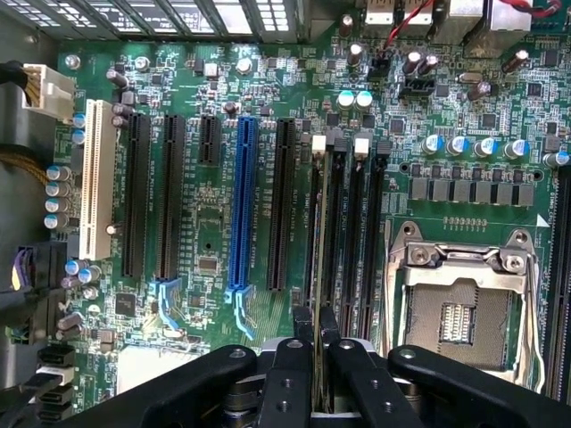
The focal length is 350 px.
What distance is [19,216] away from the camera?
7.41 inches

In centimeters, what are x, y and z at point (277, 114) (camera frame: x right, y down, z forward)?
(-0.4, -5.6, 19.0)

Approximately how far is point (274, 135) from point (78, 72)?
11.9cm

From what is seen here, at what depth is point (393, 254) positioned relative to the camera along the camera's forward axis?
182mm

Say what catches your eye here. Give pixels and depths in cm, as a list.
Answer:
- ram (318, 250): 18.5 cm
- mobo (215, 268): 19.5 cm

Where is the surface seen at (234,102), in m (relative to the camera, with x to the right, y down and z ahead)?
(-0.027, -0.062, 0.190)

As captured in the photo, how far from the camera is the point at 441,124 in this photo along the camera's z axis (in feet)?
0.593

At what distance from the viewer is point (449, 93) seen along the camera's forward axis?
0.180 m

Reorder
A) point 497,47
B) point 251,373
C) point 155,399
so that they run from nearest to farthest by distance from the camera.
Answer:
point 155,399
point 251,373
point 497,47

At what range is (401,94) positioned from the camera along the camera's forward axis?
18.2cm

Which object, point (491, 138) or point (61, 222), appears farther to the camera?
point (61, 222)

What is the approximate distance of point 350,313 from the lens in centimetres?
18.5

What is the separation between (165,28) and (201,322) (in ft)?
0.524

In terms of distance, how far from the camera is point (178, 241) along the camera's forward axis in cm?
19.6

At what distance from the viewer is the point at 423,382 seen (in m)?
0.093

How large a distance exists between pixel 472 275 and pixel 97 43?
0.783 feet

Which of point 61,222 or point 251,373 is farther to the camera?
point 61,222
